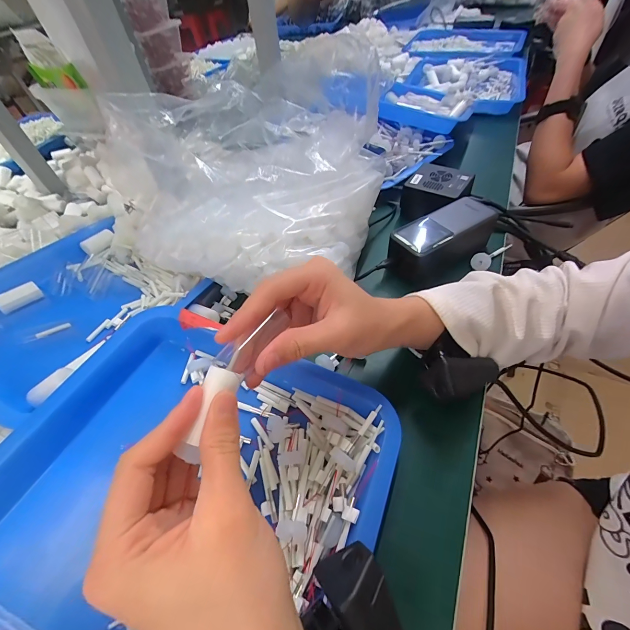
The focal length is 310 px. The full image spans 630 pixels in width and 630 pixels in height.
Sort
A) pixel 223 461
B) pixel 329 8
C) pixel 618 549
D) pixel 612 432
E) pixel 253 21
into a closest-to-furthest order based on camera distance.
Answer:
pixel 223 461 < pixel 618 549 < pixel 253 21 < pixel 612 432 < pixel 329 8

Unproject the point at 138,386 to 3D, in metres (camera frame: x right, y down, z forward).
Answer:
(-0.165, 0.066, 0.288)

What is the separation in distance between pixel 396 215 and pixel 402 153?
0.459 feet

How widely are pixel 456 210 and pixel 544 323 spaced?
175 mm

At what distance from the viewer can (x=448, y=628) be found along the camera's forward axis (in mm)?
196

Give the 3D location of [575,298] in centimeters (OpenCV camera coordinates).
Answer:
(21.7, -1.3, 25.8)

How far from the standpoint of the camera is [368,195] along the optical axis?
37.2 centimetres

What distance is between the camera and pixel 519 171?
79.3cm

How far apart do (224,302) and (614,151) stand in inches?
27.53

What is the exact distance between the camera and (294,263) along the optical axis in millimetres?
324

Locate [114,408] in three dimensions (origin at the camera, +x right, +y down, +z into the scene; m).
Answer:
(-0.178, 0.084, 0.275)

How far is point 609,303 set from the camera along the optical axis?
24.3 centimetres

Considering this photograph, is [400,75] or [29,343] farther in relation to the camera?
[400,75]

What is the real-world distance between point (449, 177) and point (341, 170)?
176mm

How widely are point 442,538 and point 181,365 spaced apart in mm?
266

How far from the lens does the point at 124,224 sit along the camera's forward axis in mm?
407

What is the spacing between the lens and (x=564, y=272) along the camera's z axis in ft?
0.917

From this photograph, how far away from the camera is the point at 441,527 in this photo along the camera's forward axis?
229 mm

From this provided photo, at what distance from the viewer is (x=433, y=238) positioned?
346mm

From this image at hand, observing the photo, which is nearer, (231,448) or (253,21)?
(231,448)

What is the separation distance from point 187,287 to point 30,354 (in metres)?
0.158

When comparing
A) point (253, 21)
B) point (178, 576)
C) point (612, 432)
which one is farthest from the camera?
point (612, 432)

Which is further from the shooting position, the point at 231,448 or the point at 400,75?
the point at 400,75
